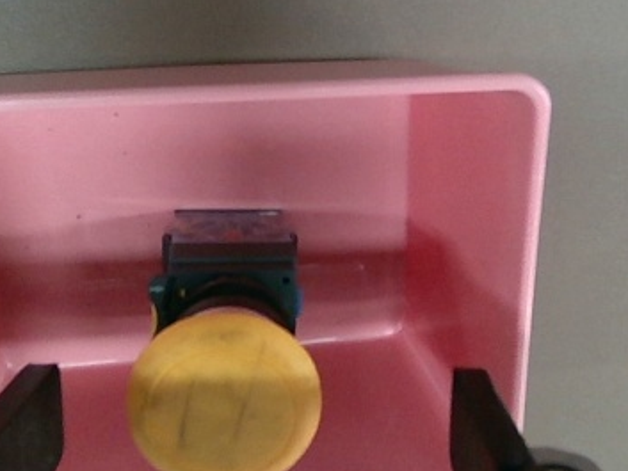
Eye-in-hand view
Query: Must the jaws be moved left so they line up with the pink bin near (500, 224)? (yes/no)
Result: No.
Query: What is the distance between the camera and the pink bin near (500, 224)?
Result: 16.3 cm.
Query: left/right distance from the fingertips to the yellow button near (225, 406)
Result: Left by 0.6 cm.
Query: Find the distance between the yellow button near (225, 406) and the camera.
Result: 13.3 cm.
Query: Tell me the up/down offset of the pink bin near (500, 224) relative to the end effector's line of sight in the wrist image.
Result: Up by 3.9 cm.
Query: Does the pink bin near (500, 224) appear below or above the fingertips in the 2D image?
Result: Above.
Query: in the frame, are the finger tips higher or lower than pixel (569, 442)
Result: Higher.
